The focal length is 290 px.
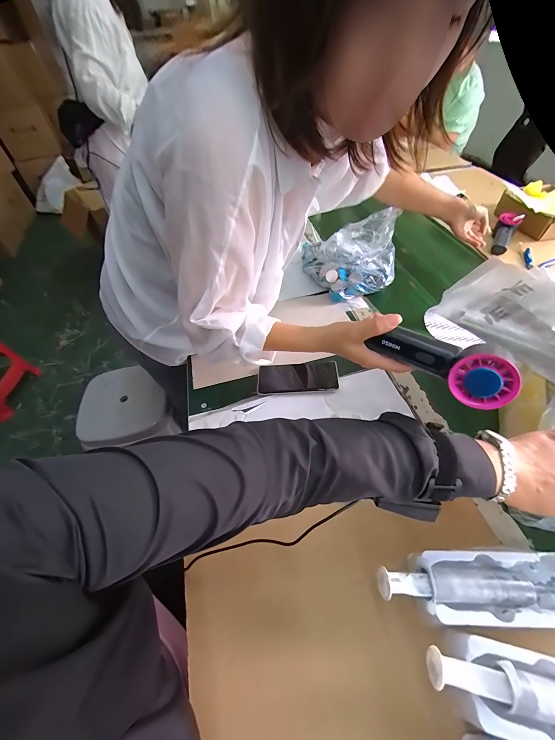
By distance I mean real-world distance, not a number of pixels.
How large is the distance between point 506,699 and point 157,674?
1.002 feet

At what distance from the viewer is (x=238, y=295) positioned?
39.7 centimetres

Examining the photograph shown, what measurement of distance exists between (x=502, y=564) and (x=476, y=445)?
150 millimetres

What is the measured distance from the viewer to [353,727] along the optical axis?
288 millimetres

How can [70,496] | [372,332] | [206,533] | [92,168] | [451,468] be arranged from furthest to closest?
[92,168] > [372,332] > [451,468] > [206,533] > [70,496]

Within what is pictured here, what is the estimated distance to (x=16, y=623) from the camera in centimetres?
11.9

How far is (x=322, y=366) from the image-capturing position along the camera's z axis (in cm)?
94.1

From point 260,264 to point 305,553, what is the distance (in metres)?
0.407

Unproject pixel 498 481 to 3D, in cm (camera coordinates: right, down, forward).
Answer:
(22.3, 11.3, 28.9)

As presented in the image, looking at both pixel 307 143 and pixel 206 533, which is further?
pixel 307 143

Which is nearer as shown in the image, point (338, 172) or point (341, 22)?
point (341, 22)

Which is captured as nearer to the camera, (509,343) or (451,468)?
(451,468)

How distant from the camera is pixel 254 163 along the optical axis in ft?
0.949

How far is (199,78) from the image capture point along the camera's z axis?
10.84 inches

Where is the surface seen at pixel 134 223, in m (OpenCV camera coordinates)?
(-0.214, -0.219, 0.427)

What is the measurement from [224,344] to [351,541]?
13.07 inches

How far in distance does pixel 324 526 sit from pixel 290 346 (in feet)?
0.855

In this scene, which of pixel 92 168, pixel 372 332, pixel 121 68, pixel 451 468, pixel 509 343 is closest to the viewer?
pixel 451 468

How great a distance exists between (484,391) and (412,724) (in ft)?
1.102

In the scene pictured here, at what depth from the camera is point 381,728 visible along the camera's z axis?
0.284 m

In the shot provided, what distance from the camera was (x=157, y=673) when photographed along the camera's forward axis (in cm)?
20.4

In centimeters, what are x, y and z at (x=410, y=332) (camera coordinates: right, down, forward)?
(15.2, -4.3, 32.8)

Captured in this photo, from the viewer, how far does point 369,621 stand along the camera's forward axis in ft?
1.113
